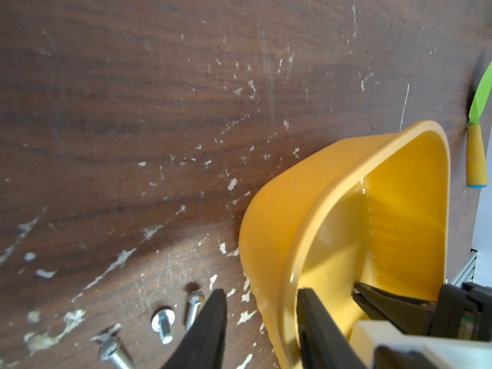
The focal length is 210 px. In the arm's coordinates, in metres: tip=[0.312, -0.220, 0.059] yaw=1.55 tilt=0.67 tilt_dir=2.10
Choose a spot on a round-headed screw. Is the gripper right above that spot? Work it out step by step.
Round-headed screw: at (111, 352)
Going straight down, the gripper lands at: (258, 299)
Offset right in the picture: about -0.059 m
Offset up in the picture: about -0.027 m
Picture right, in the arm's axes = (cos(yaw), sin(yaw)) = (cos(1.55), sin(1.55)) = (0.021, 1.000)
Picture up, in the arm's axes = (-sin(yaw), cos(yaw)) = (-1.000, 0.021)
Move = offset right * picture right + offset up * picture up = -0.059 * (0.021, 1.000) + (-0.027) * (-1.000, 0.021) = (0.026, -0.060) m
Target = tip + move = (0.312, -0.220) + (0.026, -0.060) = (0.338, -0.280) m
Length of the move = sqrt(0.026^2 + (-0.060)^2) = 0.065 m
Lined up (within 0.02 m)? 0.065 >= 0.02, so no
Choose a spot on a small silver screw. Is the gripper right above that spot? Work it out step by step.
Small silver screw: at (163, 319)
Going straight down, the gripper lands at: (258, 299)
Offset right in the picture: about -0.036 m
Offset up in the picture: about -0.024 m
Picture right, in the arm's axes = (cos(yaw), sin(yaw)) = (cos(1.55), sin(1.55)) = (0.021, 1.000)
Picture up, in the arm's axes = (-sin(yaw), cos(yaw)) = (-1.000, 0.021)
Move = offset right * picture right + offset up * picture up = -0.036 * (0.021, 1.000) + (-0.024) * (-1.000, 0.021) = (0.023, -0.037) m
Target = tip + move = (0.312, -0.220) + (0.023, -0.037) = (0.335, -0.257) m
Length of the move = sqrt(0.023^2 + (-0.037)^2) = 0.044 m
Lined up (within 0.02 m)? 0.044 >= 0.02, so no
